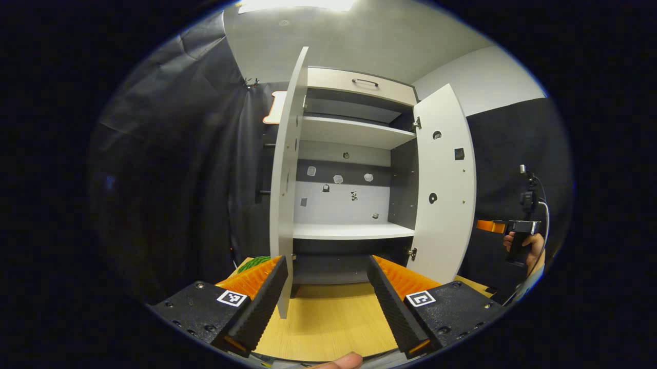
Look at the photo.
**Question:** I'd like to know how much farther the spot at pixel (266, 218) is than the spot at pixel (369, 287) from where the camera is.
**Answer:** about 29.2cm

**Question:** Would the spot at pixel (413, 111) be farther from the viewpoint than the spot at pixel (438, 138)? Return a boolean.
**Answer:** true

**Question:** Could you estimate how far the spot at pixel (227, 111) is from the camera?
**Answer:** about 67.3cm

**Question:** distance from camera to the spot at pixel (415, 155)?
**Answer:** about 58.6cm

